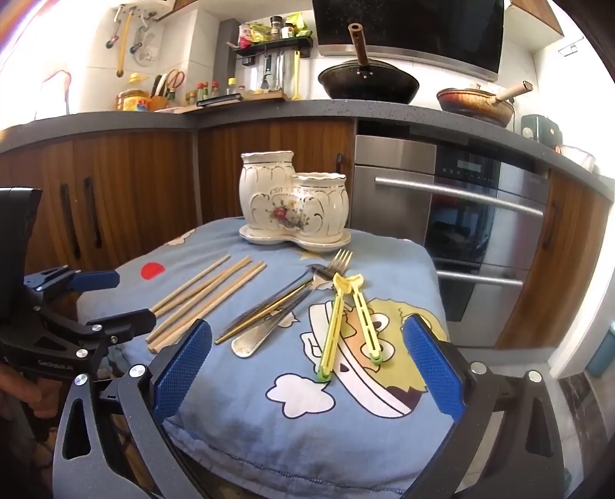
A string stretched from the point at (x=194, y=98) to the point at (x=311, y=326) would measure 43.8 inches.
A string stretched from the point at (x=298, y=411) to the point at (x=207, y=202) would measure 27.1 inches.
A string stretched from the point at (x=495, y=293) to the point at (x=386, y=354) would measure 24.6 inches.
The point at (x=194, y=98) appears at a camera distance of 32.1 inches.
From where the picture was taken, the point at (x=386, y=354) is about 6.9 inches away.
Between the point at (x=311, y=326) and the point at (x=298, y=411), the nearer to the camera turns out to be the point at (x=298, y=411).
